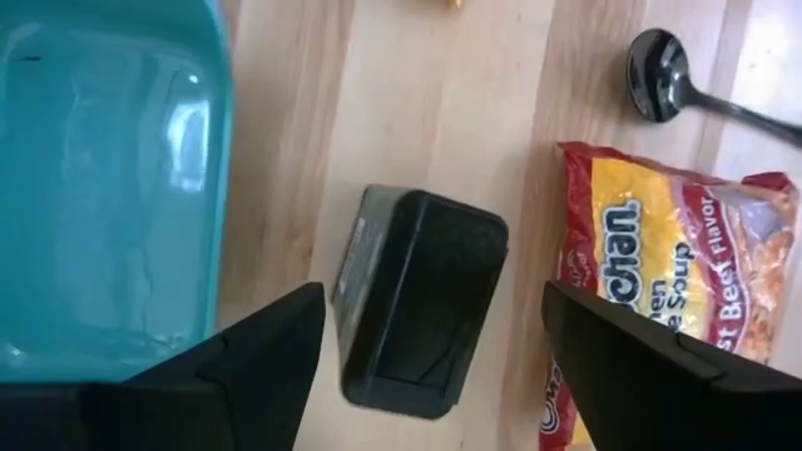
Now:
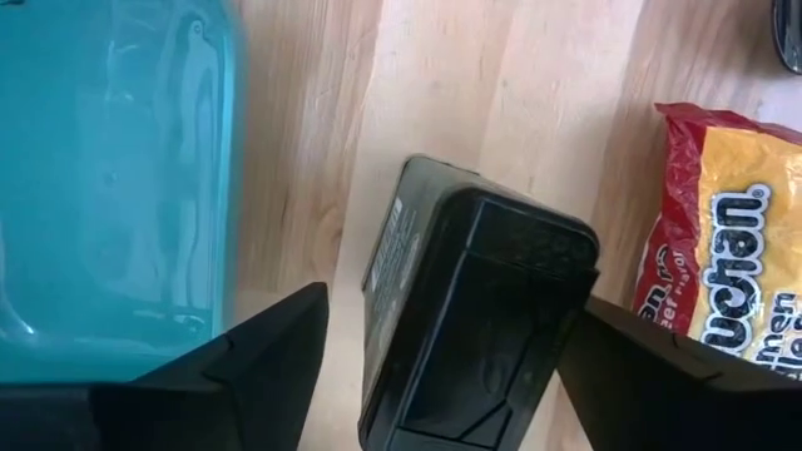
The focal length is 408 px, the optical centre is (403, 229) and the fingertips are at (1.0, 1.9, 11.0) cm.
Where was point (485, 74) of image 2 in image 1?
[427, 120]
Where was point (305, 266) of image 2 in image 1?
[280, 281]
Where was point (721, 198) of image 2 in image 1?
[608, 211]
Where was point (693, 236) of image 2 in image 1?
[591, 240]
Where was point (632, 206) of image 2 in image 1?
[548, 222]
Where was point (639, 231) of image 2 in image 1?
[556, 242]
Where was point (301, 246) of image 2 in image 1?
[276, 264]
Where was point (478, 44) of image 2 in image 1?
[420, 97]
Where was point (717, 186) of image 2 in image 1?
[604, 202]
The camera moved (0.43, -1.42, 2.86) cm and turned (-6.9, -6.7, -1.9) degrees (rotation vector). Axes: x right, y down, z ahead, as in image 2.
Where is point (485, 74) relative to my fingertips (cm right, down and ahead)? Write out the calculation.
In image 1: (427, 120)
Lens distortion: small
Without the rotation = (427, 120) rotated by (6.9, 6.7, 1.9) degrees = (482, 65)
Parallax in y = 65 - 74 = -9 px, too small to triangulate
Estimated depth ~ 14.2 cm
Right of the camera = (x - centre x) * depth / focal length = (485 - 403) * 14.2 / 408 = 2.9 cm
Down from the camera = (y - centre y) * depth / focal length = (74 - 229) * 14.2 / 408 = -5.4 cm
From the fingertips = (right, down, depth) - fingertips = (2.9, -5.4, 14.2) - (1.0, 1.9, 11.0) = (1.9, -7.3, 3.2) cm
Between the fingers? no
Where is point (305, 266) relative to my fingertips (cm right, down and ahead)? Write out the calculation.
In image 1: (280, 281)
Lens distortion: small
Without the rotation = (280, 281) rotated by (6.9, 6.7, 1.9) degrees = (330, 228)
Parallax in y = 228 - 266 = -38 px
Pixels from centre = 228 - 229 = -1 px
Depth = (focal length * move down - pixels from centre * move ahead) / parallax = (408 * (-1.42) - (-1) * 2.86) / (-38) = (-579.36 - (-2.86)) / (-38) = -576.5 / (-38) = 15.2 cm
Right of the camera = (x - centre x) * depth / focal length = (305 - 403) * 15.2 / 408 = -3.7 cm
Down from the camera = (y - centre y) * depth / focal length = (266 - 229) * 15.2 / 408 = 1.4 cm
From the fingertips = (right, down, depth) - fingertips = (-3.7, 1.4, 15.2) - (1.0, 1.9, 11.0) = (-4.7, -0.5, 4.2) cm
Between the fingers? no
